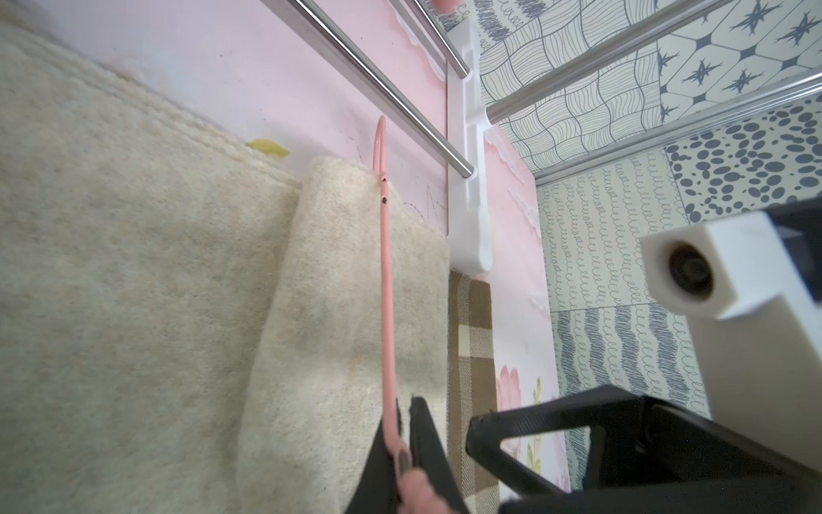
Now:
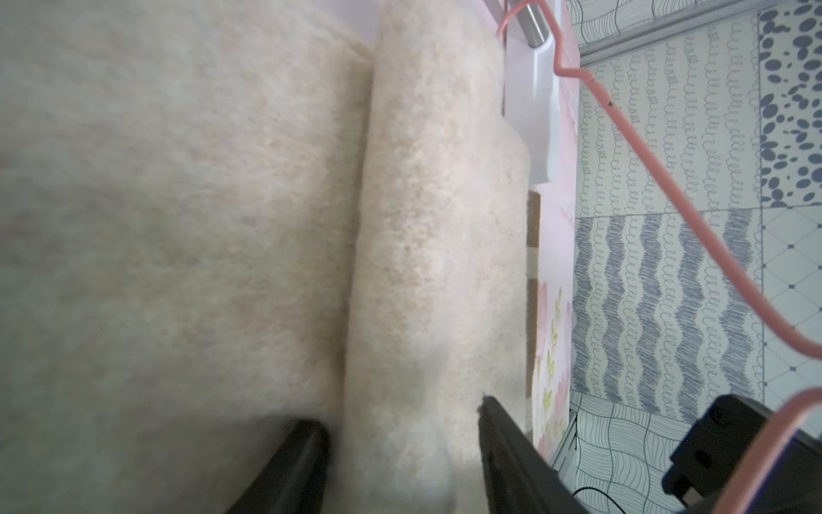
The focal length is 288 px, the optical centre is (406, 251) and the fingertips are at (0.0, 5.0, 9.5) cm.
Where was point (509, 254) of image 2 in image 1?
[420, 316]
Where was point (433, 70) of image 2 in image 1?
[322, 201]
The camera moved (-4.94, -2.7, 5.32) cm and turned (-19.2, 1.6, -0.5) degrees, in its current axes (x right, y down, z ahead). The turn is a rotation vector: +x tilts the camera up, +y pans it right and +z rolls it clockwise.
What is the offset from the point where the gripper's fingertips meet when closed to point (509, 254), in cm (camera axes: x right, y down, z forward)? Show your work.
Match in image 1: (420, 316)
Lens distortion: small
Without the rotation = (420, 316) rotated by (19.2, -1.6, 0.5) degrees = (412, 218)
Shift in x = 412 - 509 = -97 px
Pixels from centre = 412 - 406 = 6 px
Depth = (focal length · move right - pixels from centre · move ahead) / shift = (288 · (-4.94) - 6 · 5.32) / (-97) = (-1422.72 - 31.92) / (-97) = -1454.64 / (-97) = 15.0 cm
Right of the camera = (x - centre x) · depth / focal length = (509 - 406) · 15.0 / 288 = 5.4 cm
Down from the camera = (y - centre y) · depth / focal length = (254 - 251) · 15.0 / 288 = 0.2 cm
Offset = (right, down, depth) - fingertips = (5.4, 0.2, 15.0) - (0.0, 5.0, 9.5) = (5.4, -4.8, 5.5) cm
Would the fingertips close on that exact spot? no
